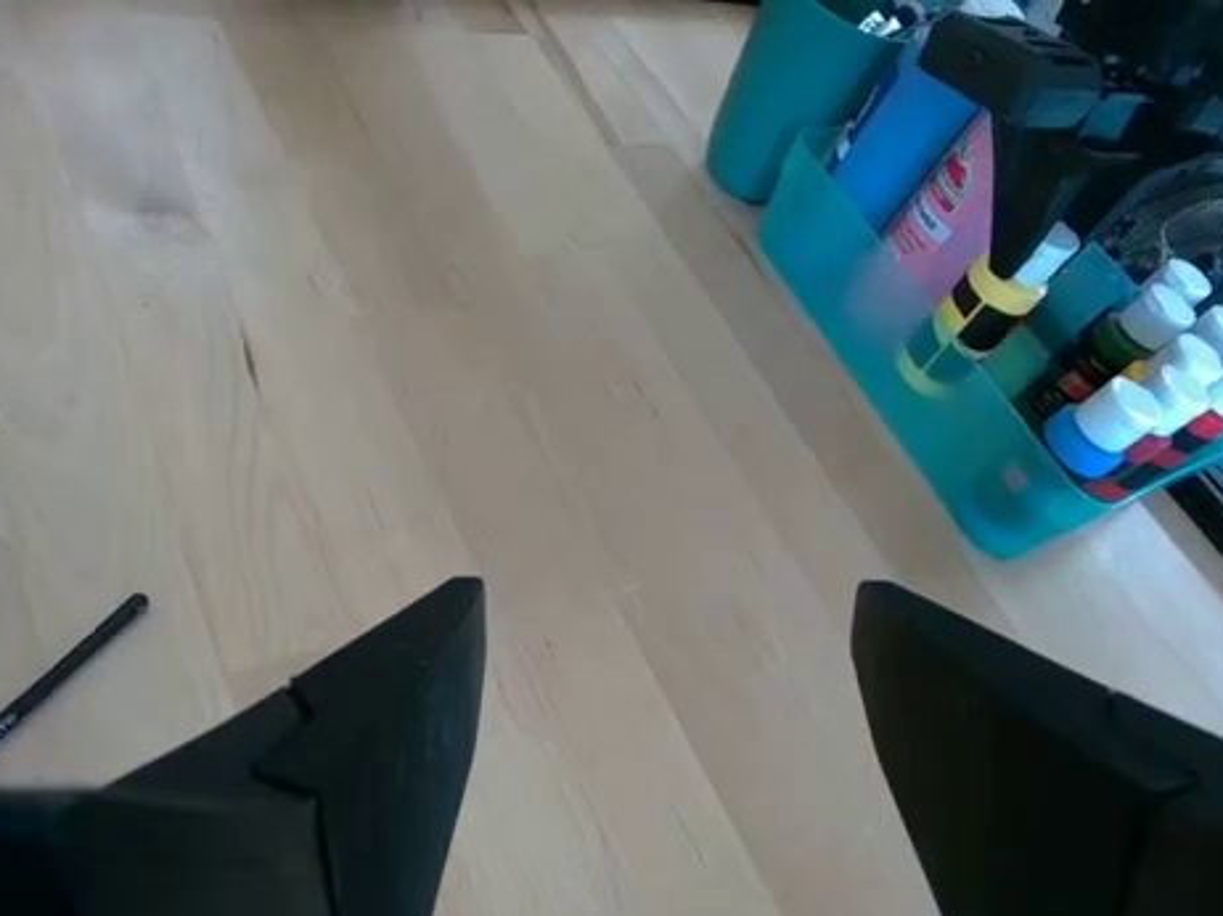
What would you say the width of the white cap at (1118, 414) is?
Roughly 1.1 inches.
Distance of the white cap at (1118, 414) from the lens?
Roughly 14.4 inches.
